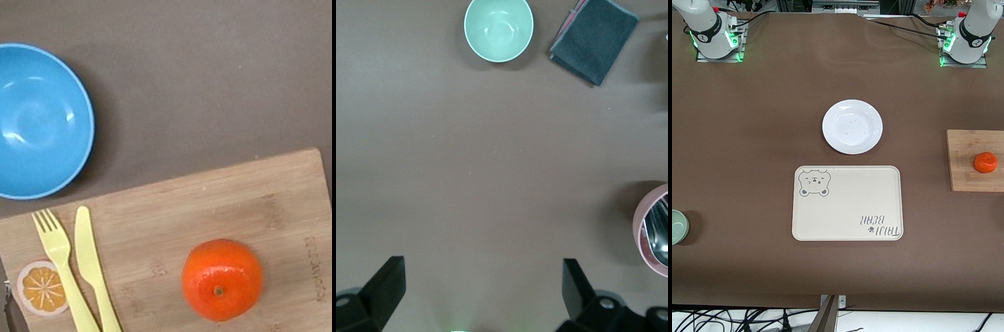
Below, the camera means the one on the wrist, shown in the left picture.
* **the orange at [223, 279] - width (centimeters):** 7
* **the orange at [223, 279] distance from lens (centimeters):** 46
